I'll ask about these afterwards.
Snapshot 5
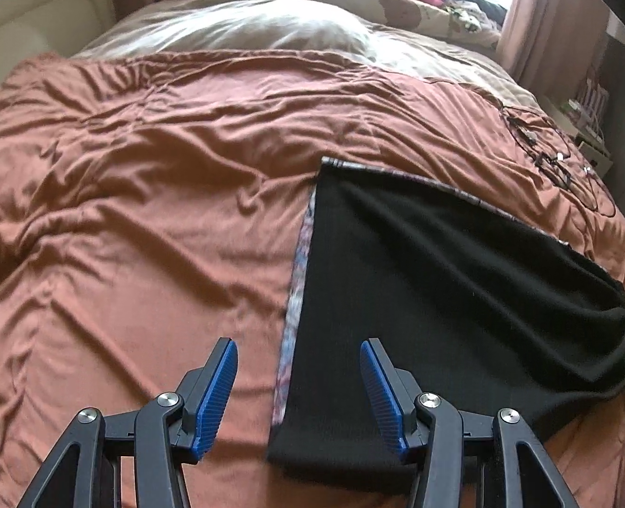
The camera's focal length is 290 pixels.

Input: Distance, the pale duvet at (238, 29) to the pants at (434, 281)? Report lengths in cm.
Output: About 66 cm
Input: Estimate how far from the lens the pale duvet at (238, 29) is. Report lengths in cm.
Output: About 50 cm
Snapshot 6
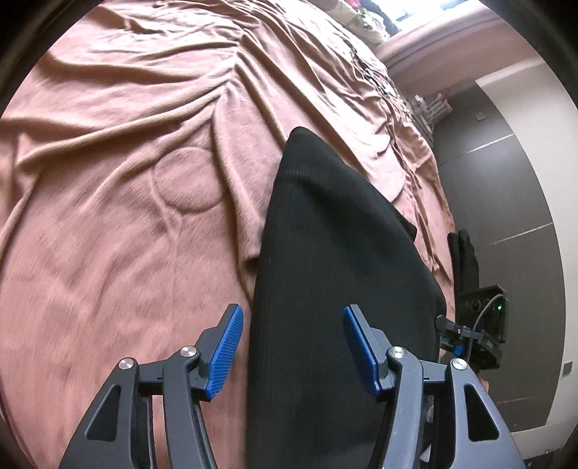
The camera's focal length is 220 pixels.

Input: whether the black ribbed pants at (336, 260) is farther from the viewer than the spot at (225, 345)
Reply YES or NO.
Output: YES
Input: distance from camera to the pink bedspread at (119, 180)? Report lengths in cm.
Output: About 10 cm
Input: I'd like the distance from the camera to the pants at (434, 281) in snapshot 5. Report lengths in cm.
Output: About 25 cm
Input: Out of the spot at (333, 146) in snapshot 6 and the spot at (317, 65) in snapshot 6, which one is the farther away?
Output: The spot at (317, 65) in snapshot 6
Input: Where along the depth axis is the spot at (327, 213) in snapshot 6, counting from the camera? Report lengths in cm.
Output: About 17 cm
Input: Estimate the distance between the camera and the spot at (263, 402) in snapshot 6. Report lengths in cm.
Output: About 11 cm
